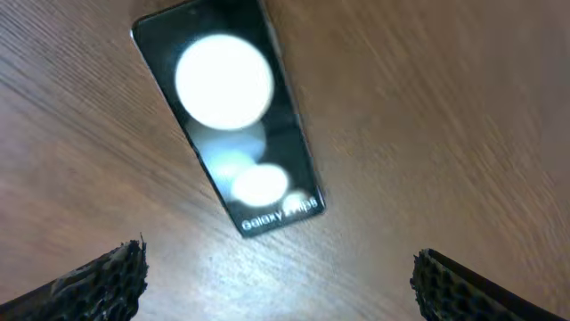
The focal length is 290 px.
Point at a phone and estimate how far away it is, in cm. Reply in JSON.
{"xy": [207, 43], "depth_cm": 15.3}
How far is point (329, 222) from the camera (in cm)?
23.5
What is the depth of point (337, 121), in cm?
19.4
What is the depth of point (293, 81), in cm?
17.7
